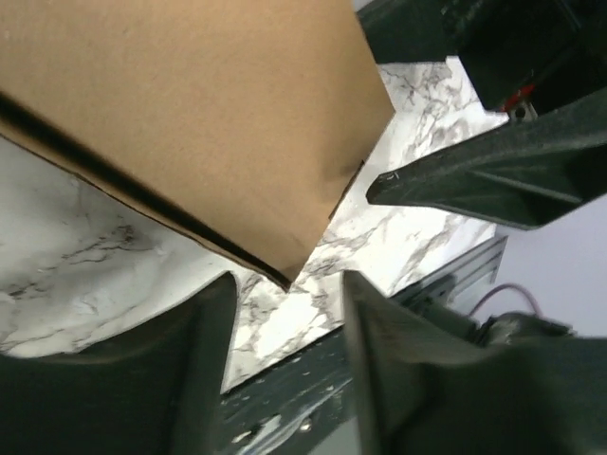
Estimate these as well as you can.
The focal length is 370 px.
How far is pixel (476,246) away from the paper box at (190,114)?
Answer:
52.8 cm.
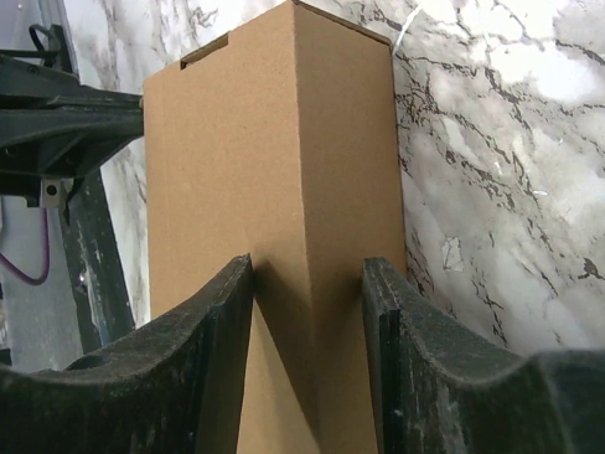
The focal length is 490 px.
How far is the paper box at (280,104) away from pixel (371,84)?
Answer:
3.7 cm.
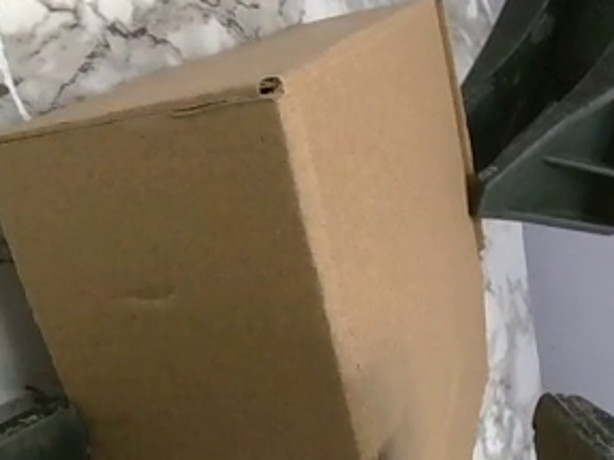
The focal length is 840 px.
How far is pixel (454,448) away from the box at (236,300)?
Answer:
10.4 cm.
